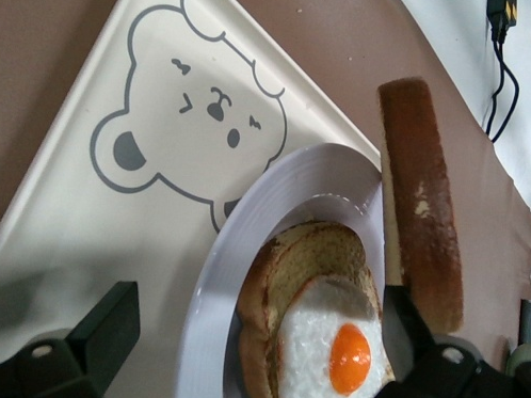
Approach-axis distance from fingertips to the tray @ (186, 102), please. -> Around 46 mm.
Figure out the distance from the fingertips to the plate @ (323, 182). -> Around 93 mm.
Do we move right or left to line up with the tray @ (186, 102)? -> Left.
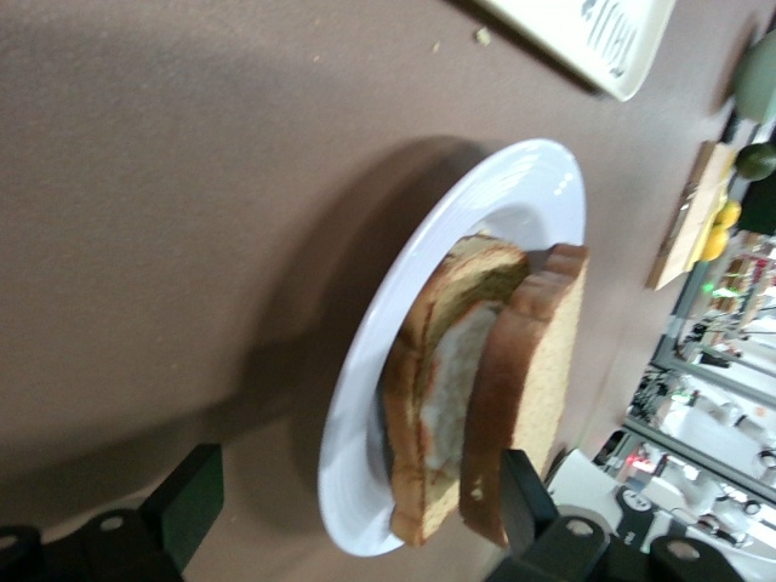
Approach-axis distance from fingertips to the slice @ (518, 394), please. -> Around 14 mm.
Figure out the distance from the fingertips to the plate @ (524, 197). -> Around 140 mm.
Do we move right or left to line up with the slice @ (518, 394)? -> Right.
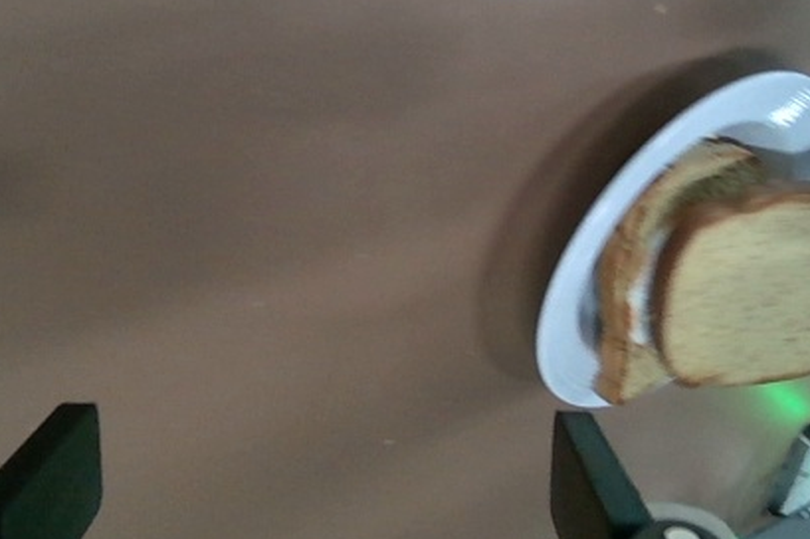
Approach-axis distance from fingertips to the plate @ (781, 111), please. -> Around 237 mm.
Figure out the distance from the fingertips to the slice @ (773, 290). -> Around 333 mm.
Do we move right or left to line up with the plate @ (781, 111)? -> Right.
